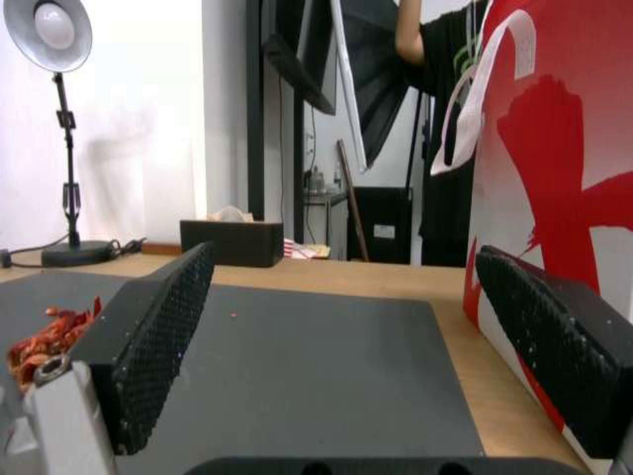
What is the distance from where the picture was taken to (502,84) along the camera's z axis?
0.312 meters

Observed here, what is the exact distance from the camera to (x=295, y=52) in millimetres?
894

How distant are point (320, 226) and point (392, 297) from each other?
1315mm

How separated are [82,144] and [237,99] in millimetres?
462

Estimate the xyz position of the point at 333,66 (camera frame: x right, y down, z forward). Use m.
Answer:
(0.071, -0.593, 1.476)

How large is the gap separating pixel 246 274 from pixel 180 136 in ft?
1.281

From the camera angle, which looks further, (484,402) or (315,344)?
(315,344)

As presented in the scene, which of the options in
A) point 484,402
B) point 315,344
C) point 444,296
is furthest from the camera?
point 444,296

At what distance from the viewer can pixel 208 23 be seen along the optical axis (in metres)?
0.844

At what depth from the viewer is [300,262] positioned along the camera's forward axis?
0.786m

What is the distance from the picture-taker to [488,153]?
0.357 metres

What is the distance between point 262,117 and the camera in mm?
963

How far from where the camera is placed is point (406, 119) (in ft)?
8.481

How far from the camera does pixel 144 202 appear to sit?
0.905 m

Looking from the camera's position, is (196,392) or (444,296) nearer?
(196,392)

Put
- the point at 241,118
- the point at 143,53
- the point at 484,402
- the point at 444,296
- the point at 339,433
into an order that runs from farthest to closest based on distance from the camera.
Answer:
the point at 241,118
the point at 143,53
the point at 444,296
the point at 484,402
the point at 339,433

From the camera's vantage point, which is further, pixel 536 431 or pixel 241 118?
pixel 241 118

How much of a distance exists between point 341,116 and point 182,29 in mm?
1909

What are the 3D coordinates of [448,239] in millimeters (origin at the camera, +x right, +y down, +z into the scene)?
(464, 5, 1133)

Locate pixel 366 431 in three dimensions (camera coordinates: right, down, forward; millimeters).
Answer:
(40, 119, 261)

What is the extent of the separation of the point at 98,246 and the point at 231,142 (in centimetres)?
41.6

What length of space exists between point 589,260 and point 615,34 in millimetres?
109

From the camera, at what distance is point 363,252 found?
2.742 metres
